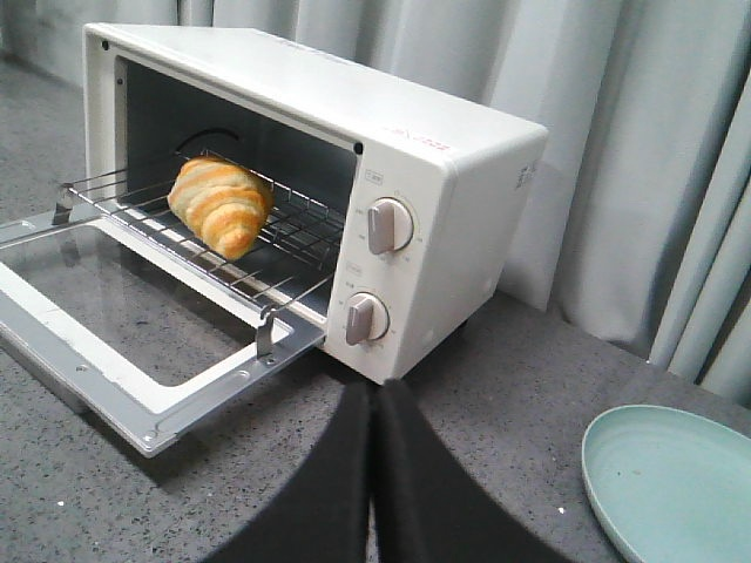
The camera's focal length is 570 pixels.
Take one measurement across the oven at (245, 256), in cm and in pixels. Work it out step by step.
Real size: about 39.0 cm
Edge pixels: (58, 193), (455, 328)
Size in pixels = sqrt((455 - 58)^2 + (328 - 193)^2) = 419 px
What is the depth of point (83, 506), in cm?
33.3
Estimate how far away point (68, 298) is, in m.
0.492
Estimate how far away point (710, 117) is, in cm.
53.6
